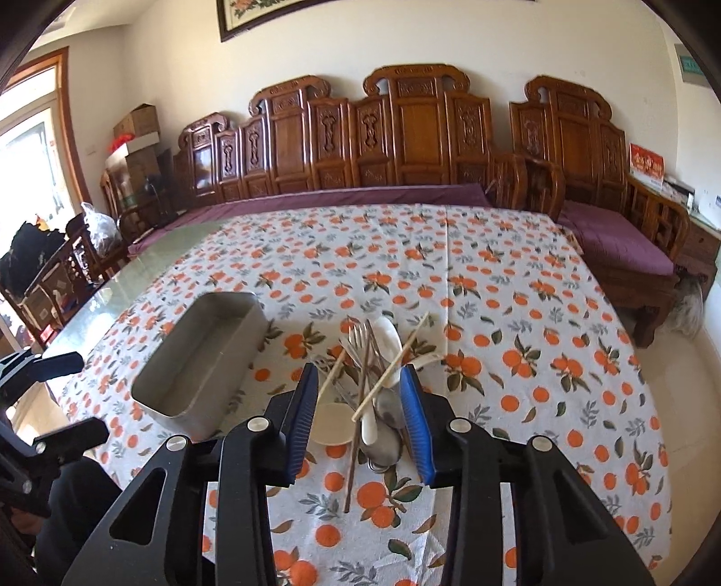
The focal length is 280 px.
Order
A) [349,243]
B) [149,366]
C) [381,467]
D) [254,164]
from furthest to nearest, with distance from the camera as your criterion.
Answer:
[254,164] → [349,243] → [149,366] → [381,467]

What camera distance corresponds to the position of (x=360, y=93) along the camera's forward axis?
44.95 inches

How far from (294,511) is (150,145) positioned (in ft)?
7.78

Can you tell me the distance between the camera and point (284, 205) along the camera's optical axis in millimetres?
1236

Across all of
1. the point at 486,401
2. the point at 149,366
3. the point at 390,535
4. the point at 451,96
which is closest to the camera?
the point at 390,535

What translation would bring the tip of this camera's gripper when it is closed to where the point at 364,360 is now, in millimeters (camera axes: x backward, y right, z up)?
(-192, 6, -29)

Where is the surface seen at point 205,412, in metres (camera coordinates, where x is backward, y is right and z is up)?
(-0.245, -0.163, -0.115)

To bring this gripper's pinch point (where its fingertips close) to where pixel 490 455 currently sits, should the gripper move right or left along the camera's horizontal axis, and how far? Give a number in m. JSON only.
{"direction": "right", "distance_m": 0.035}

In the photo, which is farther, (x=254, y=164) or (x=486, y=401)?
(x=254, y=164)

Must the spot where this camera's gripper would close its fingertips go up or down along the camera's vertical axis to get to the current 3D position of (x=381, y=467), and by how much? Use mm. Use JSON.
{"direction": "down", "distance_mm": 111}

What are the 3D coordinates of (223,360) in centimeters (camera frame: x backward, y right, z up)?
(-28.2, -15.3, -6.3)

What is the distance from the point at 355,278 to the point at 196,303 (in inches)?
10.38

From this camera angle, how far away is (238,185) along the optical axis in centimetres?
152.0

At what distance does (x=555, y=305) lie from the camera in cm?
34.6

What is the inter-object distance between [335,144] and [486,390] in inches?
54.31

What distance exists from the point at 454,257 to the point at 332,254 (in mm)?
234

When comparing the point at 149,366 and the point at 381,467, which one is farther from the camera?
the point at 149,366

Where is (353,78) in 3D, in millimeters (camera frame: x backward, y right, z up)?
(-1093, -28, 1173)

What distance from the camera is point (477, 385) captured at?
27.4 cm

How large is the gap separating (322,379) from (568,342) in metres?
0.32

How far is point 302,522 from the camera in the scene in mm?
183

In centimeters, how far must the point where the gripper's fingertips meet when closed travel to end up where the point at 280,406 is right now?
4.8

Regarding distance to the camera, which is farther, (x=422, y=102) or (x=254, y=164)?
(x=254, y=164)

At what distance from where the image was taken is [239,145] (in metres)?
1.40

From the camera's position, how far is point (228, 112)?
1.33 meters

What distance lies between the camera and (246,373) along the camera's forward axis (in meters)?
0.33

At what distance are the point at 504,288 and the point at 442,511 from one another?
1.093ft
